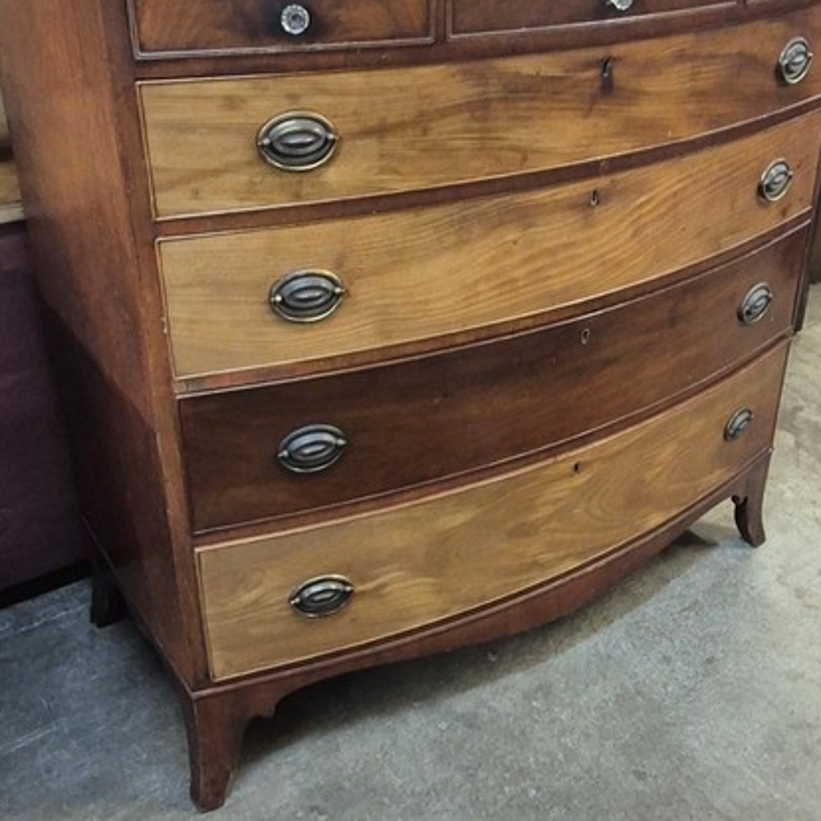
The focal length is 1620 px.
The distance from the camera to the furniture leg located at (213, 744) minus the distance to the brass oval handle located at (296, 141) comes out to 0.4 m.
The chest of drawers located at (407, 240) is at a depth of 2.1 m.
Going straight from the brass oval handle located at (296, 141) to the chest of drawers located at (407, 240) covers 0.2 m.
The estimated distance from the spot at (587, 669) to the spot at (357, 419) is 0.7 m.
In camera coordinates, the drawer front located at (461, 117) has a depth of 2.0 m.
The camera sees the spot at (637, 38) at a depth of 2.1 m.
